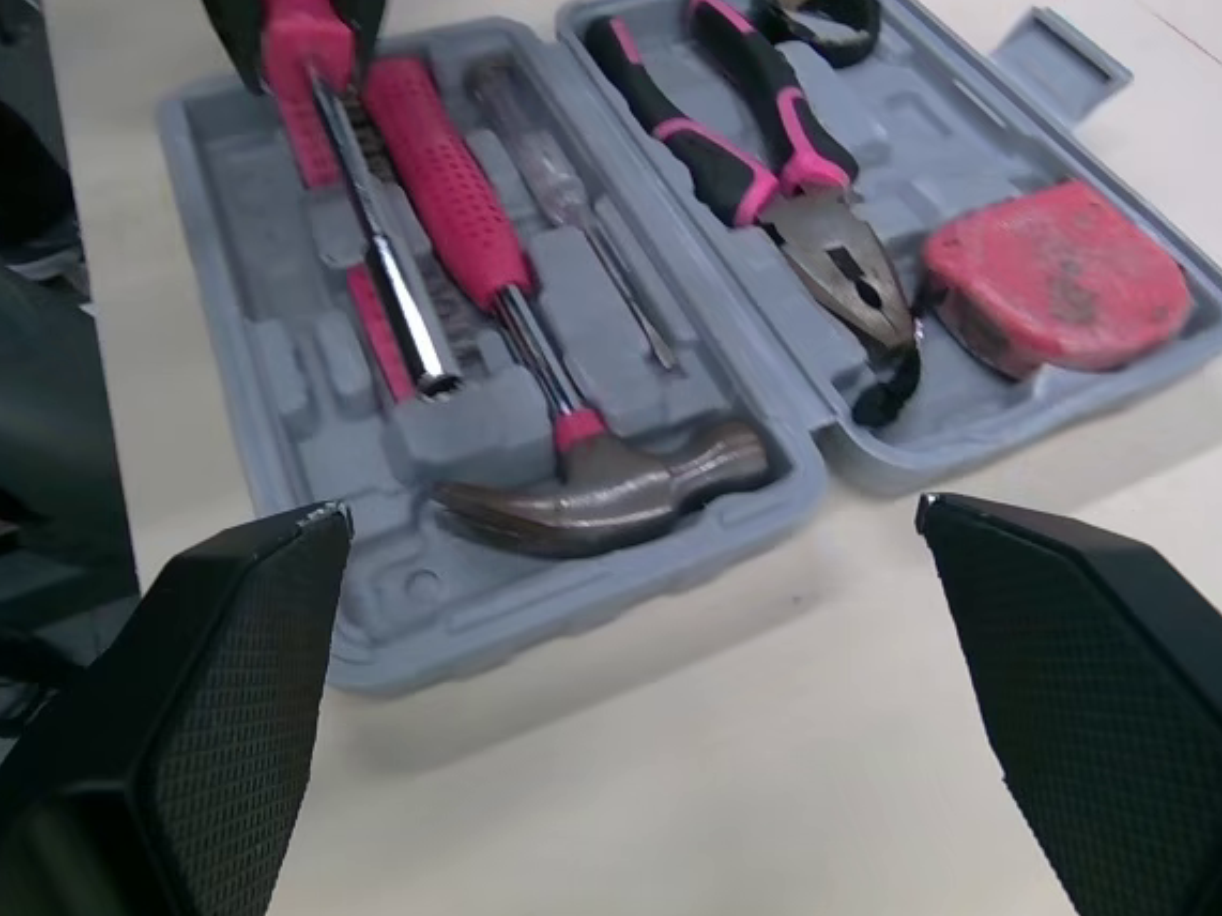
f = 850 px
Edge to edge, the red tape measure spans 60 mm.
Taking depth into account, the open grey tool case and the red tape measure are 168 mm apart.
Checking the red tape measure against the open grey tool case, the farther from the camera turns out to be the red tape measure.
